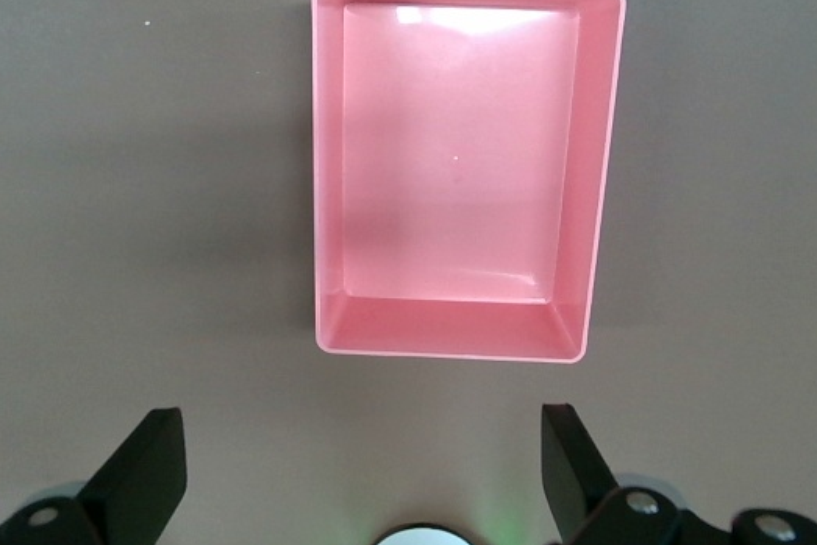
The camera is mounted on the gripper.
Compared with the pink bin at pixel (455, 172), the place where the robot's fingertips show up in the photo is lower.
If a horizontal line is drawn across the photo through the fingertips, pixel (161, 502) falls below it.
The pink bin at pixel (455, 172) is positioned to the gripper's right.
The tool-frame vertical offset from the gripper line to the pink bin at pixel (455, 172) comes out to 32 mm up.
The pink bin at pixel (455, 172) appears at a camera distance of 600 mm.
